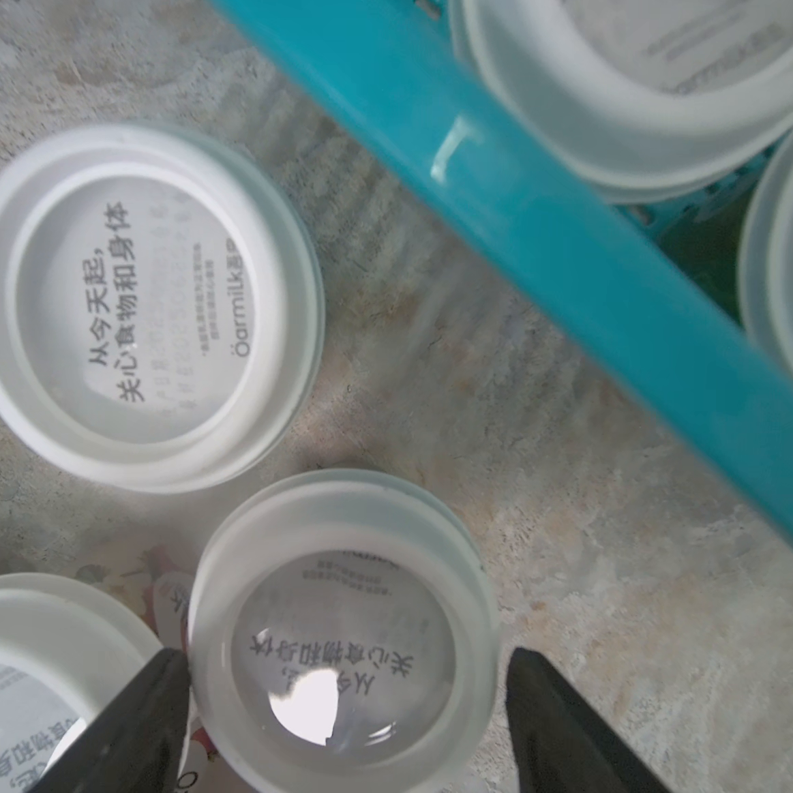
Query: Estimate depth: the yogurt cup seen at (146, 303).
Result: The image puts the yogurt cup seen at (146, 303) at a depth of 0.095 metres.
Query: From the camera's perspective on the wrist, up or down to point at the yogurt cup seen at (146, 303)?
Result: Pointing the TCP at the yogurt cup seen at (146, 303) means moving it in the image up.
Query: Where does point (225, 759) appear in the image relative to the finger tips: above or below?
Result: Point (225, 759) appears below the finger tips in the image.
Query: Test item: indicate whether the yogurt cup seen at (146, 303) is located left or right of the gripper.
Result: Compared with the jaws, the yogurt cup seen at (146, 303) is off to the left.
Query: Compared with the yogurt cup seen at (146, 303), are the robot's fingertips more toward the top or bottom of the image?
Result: The robot's fingertips are closer to the bottom edge than the yogurt cup seen at (146, 303).
